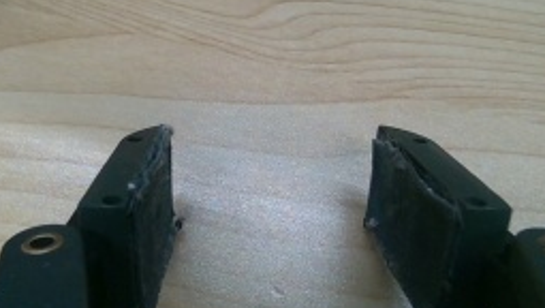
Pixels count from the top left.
Is the camera closer to point (116,13) than to point (24,223)? No
How far is point (379,3) from me, looking through this camera in centimeters? Digits only. 14.6
Depth reading at point (317,120) in centimeters? Digits only. 12.4
Does point (107,279) or point (383,304) sit farther from the camera? point (383,304)
Let me know the depth of point (377,35). Answer in centimeters. Digits only. 14.0
need distance point (24,223) to point (379,3)
Answer in centimeters. Digits only. 11.8
Measure point (317,120) to point (377,35), straight line. Answer in centimeters. Digits only. 3.6
